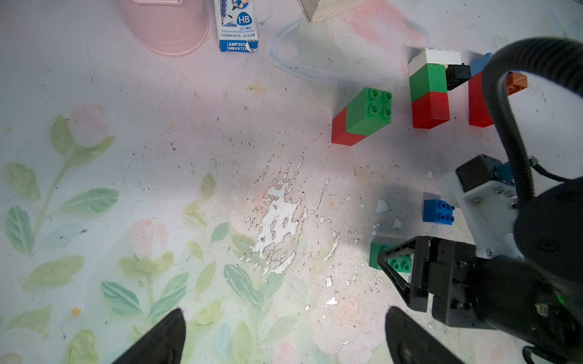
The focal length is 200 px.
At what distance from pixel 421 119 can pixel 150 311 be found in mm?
424

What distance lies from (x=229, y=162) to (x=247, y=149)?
0.028 m

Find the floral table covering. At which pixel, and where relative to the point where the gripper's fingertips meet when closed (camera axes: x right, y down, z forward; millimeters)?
(94, 189), offset (-205, -57, 125)

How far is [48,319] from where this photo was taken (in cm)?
20.4

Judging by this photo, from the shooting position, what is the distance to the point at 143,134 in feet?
0.767

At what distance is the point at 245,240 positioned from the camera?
25.1 centimetres

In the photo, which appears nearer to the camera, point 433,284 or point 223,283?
point 433,284

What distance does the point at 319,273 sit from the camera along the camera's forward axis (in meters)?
0.269

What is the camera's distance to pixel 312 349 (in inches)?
10.31

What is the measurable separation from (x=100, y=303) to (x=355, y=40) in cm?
44.8

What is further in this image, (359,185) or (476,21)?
(476,21)

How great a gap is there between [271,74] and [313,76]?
0.059 meters

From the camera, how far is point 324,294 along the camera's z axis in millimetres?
269

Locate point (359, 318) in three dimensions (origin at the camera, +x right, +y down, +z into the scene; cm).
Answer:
(10.2, 15.8, 27.8)

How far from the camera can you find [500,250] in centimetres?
16.4

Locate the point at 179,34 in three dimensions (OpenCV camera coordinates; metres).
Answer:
(-0.114, -0.163, 0.221)

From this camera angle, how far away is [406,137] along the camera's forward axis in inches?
12.29

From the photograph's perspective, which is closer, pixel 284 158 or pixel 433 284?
pixel 433 284
